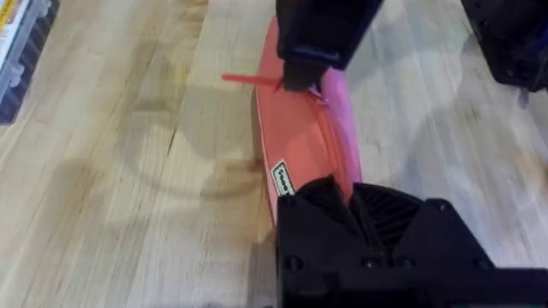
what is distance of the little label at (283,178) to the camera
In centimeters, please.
Somewhere near 21.9 centimetres.
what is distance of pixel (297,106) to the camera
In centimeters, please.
Somewhere near 21.2 centimetres.
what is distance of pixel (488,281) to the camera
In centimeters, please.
Somewhere near 10.2 centimetres.
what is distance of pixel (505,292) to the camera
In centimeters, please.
Somewhere near 9.9 centimetres.
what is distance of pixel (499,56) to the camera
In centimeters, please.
Somewhere near 41.2 centimetres.
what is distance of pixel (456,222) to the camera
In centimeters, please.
Somewhere near 14.5 centimetres.
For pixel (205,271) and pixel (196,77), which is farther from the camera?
My answer is pixel (196,77).
